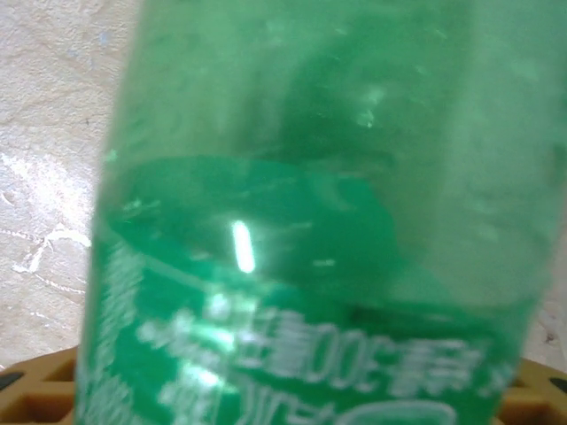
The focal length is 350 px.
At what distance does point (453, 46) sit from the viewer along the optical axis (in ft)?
0.247

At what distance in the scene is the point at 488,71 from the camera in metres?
0.077

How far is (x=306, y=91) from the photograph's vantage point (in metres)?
0.074

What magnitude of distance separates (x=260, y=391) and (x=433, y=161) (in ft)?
0.207

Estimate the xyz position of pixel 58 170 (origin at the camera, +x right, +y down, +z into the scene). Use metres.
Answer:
(-0.055, -0.010, 0.085)

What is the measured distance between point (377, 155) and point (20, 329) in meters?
0.105

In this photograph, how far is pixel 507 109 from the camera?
3.12 inches

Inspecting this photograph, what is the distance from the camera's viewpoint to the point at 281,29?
2.87 inches

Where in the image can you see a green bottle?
[293,266]

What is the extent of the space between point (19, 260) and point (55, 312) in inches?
0.65

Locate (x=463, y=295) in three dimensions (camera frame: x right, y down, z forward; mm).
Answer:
(45, 21, 86)

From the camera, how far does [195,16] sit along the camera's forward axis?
73 millimetres

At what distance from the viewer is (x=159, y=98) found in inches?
3.00

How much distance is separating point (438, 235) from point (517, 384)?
0.034m

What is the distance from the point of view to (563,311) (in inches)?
3.74
